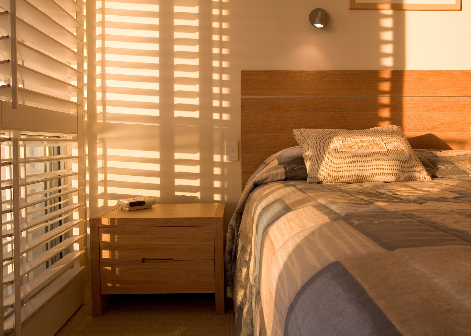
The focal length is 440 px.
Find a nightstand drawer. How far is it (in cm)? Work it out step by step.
Location: (157, 243)
Endpoints: (99, 243), (213, 242)
Size in pixels = sqrt((213 - 99)**2 + (243 - 242)**2) = 114 px
Real size ~ 46.2 cm
Distance = focal length * real size / size in pixels = 440 * 46.2 / 114 = 178.3 cm
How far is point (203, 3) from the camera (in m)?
2.167
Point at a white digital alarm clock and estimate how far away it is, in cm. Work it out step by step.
Location: (136, 203)
Endpoints: (117, 204), (155, 201)
Size in pixels = sqrt((155 - 117)**2 + (204 - 201)**2) = 38 px
Real size ~ 16.4 cm
Distance = focal length * real size / size in pixels = 440 * 16.4 / 38 = 189.9 cm
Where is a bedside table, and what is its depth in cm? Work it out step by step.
Location: (158, 252)
Endpoints: (91, 258), (223, 245)
Size in pixels = sqrt((223 - 91)**2 + (258 - 245)**2) = 133 px
Real size ~ 53.9 cm
Distance = focal length * real size / size in pixels = 440 * 53.9 / 133 = 178.3 cm
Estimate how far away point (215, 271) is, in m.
1.816
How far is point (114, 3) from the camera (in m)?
2.150
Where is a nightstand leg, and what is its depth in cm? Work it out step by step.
Location: (219, 265)
Endpoints: (220, 314), (222, 206)
Size in pixels = sqrt((222 - 220)**2 + (314 - 206)**2) = 108 px
Real size ~ 43.9 cm
Distance = focal length * real size / size in pixels = 440 * 43.9 / 108 = 178.9 cm
